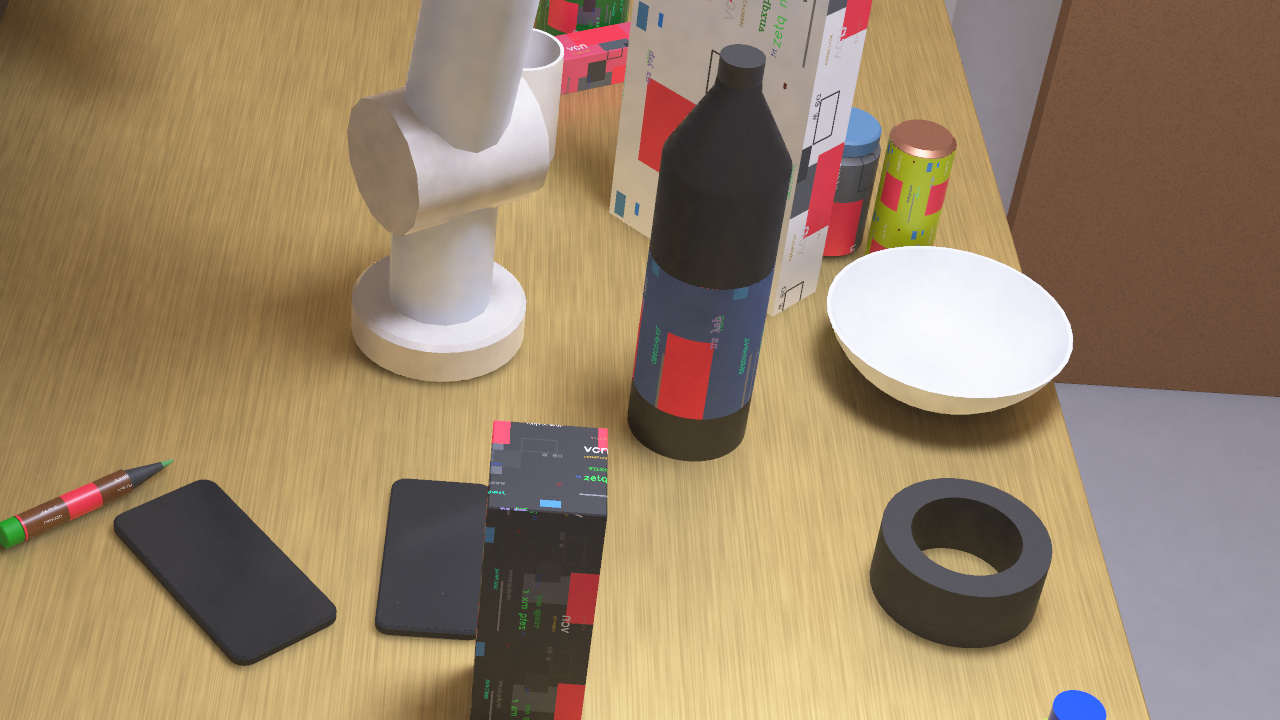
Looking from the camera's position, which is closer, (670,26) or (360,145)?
(360,145)

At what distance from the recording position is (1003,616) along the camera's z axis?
139.5cm

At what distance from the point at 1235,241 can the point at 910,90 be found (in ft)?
3.745

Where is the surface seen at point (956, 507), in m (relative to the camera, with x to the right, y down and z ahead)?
(0.218, 0.102, 1.458)

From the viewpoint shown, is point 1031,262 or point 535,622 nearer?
point 535,622

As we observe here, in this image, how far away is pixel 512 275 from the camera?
1.624 m

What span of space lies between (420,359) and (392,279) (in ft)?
0.213

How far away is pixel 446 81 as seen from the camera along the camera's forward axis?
141.7 cm

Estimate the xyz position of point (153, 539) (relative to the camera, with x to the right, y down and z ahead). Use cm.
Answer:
(-32.1, 11.8, 139.5)

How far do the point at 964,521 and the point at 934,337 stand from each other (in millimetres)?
239

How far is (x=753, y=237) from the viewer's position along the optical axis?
141.0 cm

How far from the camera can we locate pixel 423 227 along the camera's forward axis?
149.0 centimetres

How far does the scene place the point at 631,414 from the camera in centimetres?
153.9

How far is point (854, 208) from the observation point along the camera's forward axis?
67.34 inches

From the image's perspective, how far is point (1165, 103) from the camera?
2805 mm

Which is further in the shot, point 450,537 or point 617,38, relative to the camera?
point 617,38

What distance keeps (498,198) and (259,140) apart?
370mm
